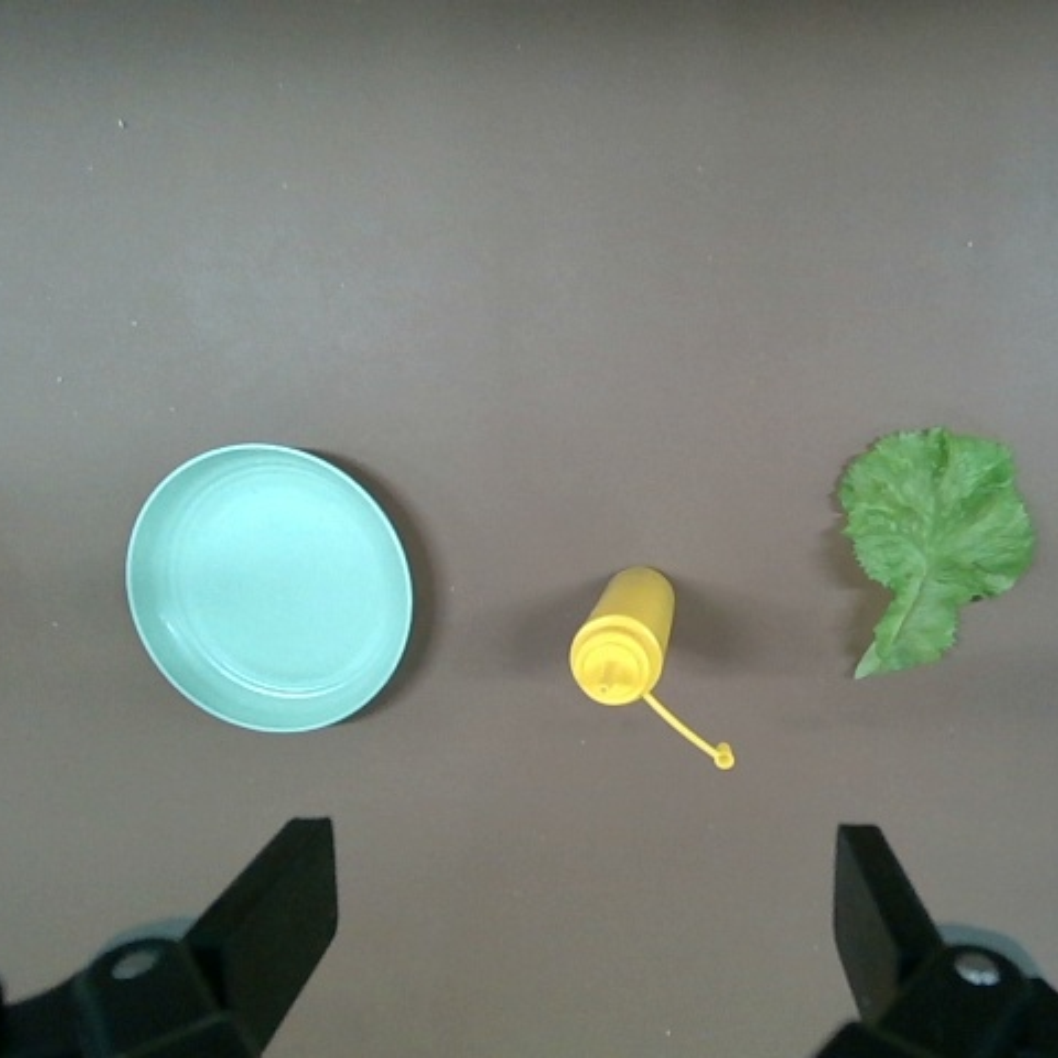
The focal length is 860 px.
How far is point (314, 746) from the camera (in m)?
0.61
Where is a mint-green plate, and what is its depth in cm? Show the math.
Pixel: (270, 583)
Endpoints: (126, 588), (411, 588)
Span in the image = 411 - 126 = 285 px
Physical span ≈ 19.6 cm
Depth = focal length × physical span / span in the image = 860 × 19.6 / 285 = 59.1 cm
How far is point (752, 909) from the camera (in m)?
0.61
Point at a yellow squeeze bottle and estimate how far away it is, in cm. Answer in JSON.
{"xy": [622, 640], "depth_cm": 42.8}
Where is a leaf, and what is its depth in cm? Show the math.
Pixel: (940, 530)
Endpoints: (929, 431), (948, 646)
Span in the image = √((948 - 929)² + (646 - 431)²) = 216 px
Physical span ≈ 14.0 cm
Depth = focal length × physical span / span in the image = 860 × 14.0 / 216 = 55.7 cm
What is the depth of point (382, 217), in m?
0.55
